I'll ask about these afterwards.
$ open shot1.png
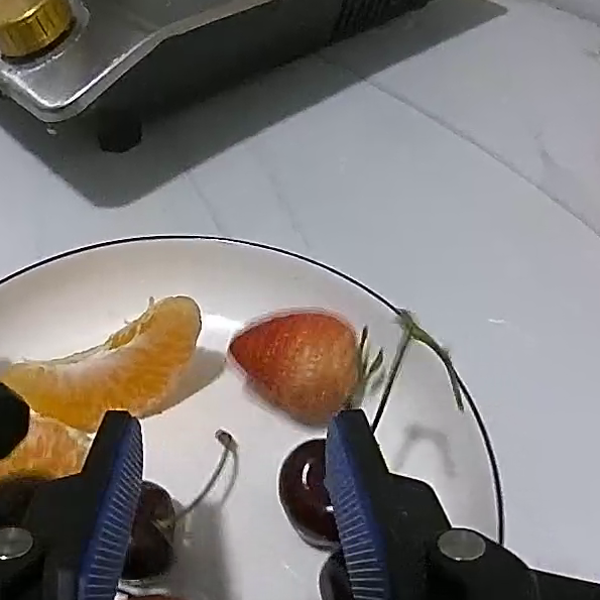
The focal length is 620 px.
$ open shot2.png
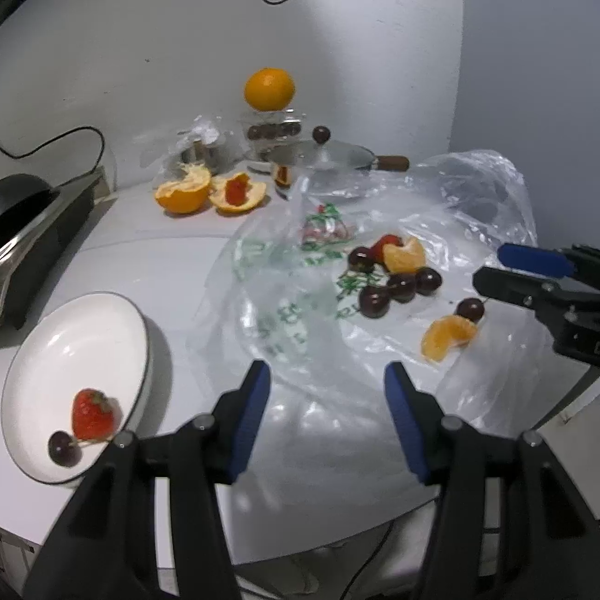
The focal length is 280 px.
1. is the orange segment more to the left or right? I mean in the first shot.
left
